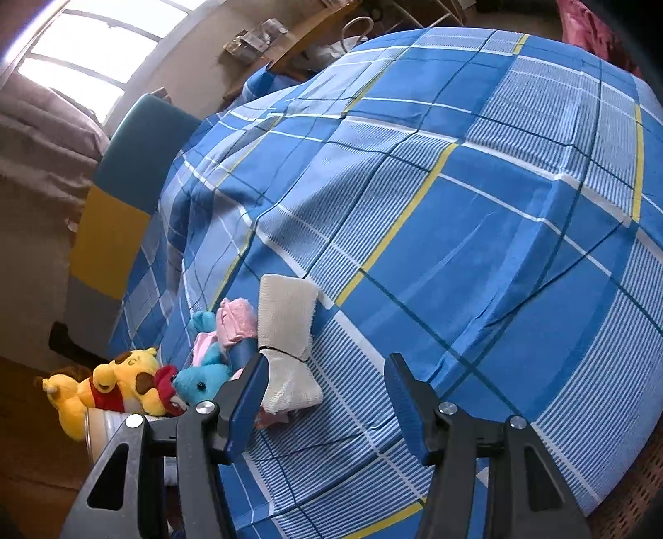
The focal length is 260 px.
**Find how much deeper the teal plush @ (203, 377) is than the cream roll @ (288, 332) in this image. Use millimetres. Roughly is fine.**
29

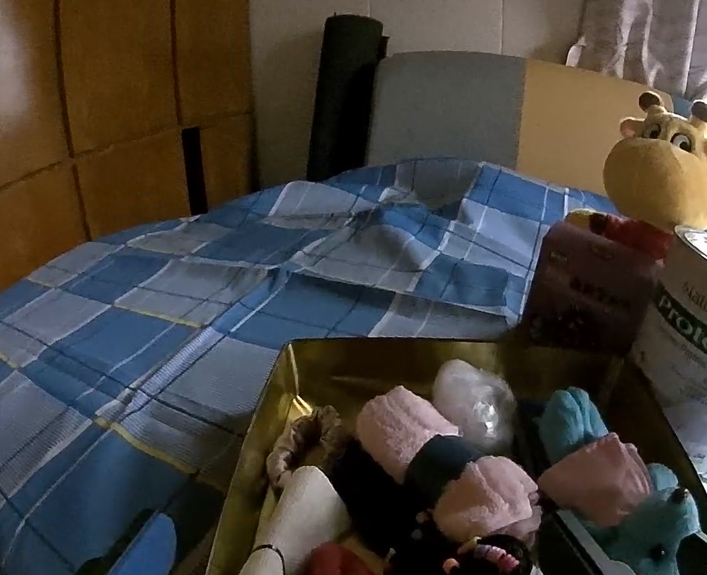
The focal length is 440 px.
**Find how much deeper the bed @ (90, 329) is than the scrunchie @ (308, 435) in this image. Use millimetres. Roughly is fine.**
171

